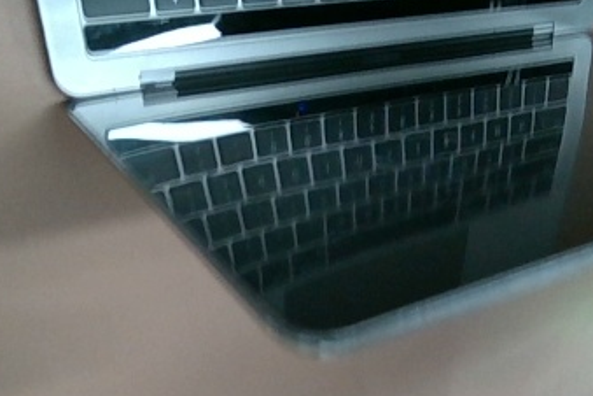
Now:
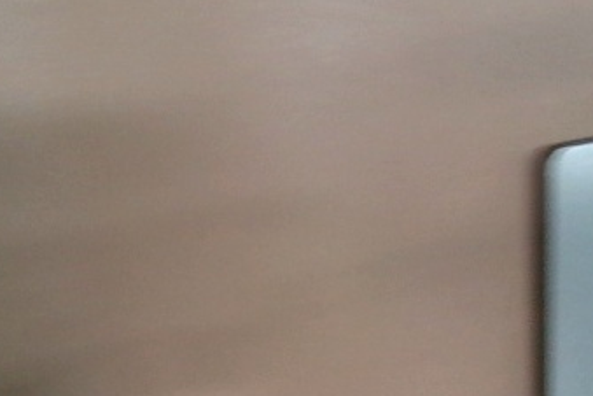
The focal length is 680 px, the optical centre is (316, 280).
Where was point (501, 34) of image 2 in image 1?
out of view
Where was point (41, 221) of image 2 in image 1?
out of view
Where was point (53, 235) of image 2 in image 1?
out of view
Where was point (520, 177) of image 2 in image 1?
out of view
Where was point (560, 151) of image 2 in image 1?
out of view
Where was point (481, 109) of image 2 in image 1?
out of view
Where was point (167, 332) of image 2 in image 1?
out of view
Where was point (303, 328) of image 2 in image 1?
out of view
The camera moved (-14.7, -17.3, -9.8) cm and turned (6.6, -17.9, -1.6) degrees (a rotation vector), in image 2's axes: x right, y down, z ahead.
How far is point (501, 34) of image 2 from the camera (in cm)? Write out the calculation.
In image 1: out of view, so can't triangulate
Estimated depth ≈ 29.6 cm
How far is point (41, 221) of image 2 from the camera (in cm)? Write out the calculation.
In image 1: out of view, so can't triangulate
Estimated depth ≈ 27.9 cm
